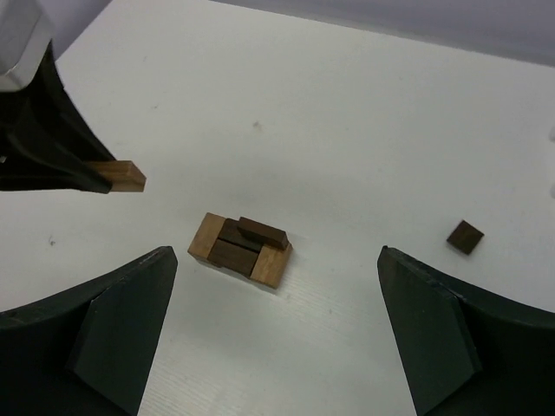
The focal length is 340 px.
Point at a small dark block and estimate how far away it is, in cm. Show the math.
Pixel: (465, 237)
Edges: (454, 230), (475, 245)
Apparent size = √((475 − 454)² + (245 − 230)²) = 26 px
Actual size ≈ 2.9 cm
Distance = focal length × actual size ÷ apparent size = 340 × 2.9 ÷ 26 = 37.9 cm
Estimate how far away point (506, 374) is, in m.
0.065
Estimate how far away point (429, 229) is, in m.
0.430
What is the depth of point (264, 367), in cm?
38.8
